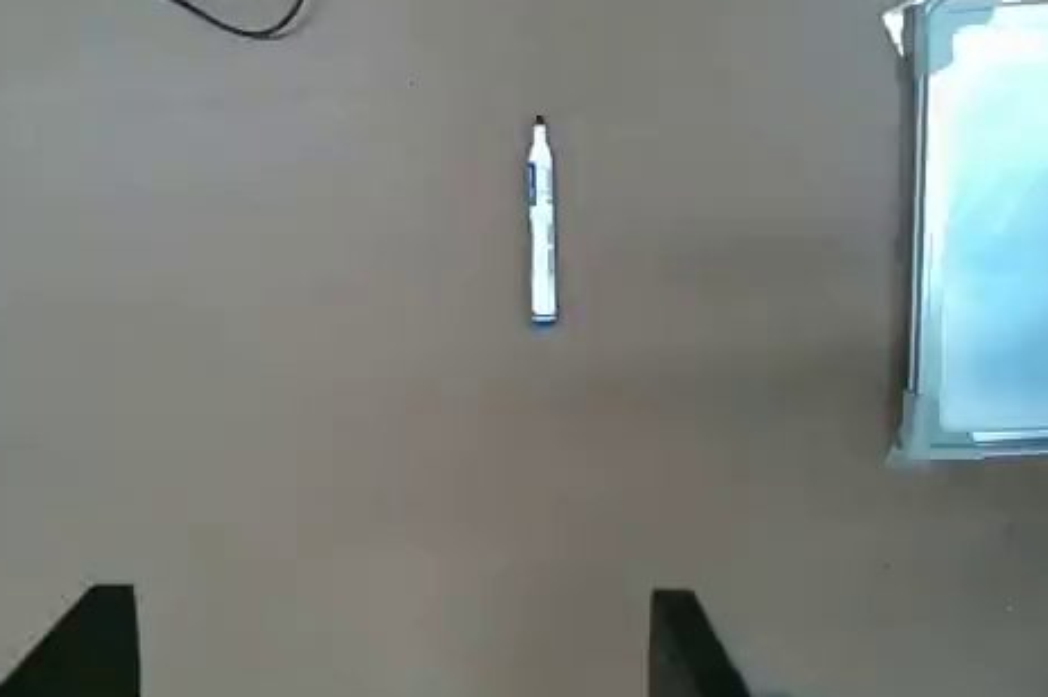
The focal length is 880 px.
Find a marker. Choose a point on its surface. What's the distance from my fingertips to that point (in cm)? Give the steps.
Where the fingertips would meet: at (398, 603), depth ≈ 15.6 cm
Marker: at (539, 157), depth ≈ 56.8 cm
Forward = object depth - fingertip depth = 56.8 - 15.6 = 41.2 cm
Right of the fingertips ≈ 6.9 cm
Down from the fingertips ≈ -15.5 cm
Distance = √(forward² + right² + down²) = √(41.2² + 6.9² + (-15.5)²) = 44.6 cm
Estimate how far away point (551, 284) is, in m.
0.579
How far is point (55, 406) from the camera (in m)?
0.618
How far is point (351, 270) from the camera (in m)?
0.592
